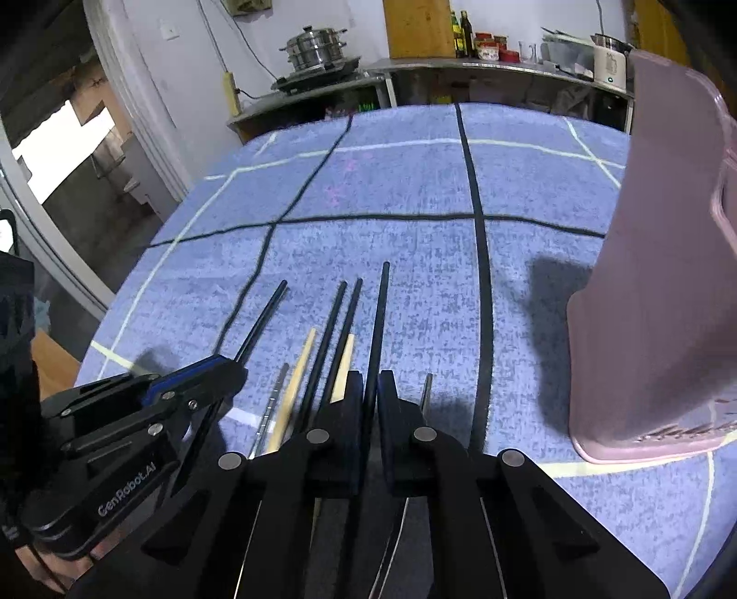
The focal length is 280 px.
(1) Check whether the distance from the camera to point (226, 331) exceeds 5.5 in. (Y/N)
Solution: Y
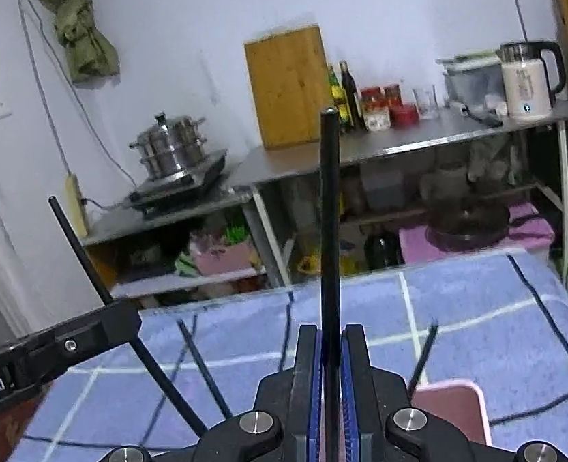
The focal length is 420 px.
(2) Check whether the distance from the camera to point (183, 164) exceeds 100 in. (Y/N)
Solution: N
